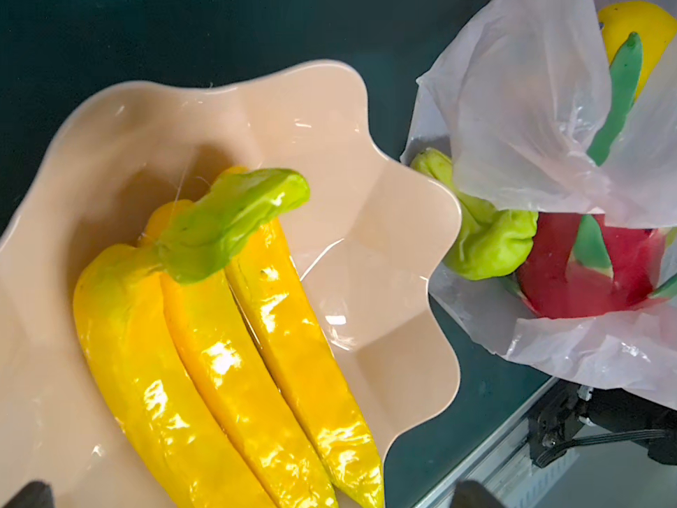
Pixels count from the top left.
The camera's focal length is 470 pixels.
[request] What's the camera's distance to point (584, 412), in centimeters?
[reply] Maybe 51.3 centimeters.
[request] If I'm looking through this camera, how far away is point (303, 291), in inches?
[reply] Its depth is about 9.3 inches.
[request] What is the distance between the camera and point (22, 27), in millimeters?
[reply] About 162 millimeters.
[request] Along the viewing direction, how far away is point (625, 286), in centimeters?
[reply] I'd say 34.2 centimeters.
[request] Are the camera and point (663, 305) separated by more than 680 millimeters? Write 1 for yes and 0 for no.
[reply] 0
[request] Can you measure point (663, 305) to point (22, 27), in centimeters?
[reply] Close to 39.5 centimeters.
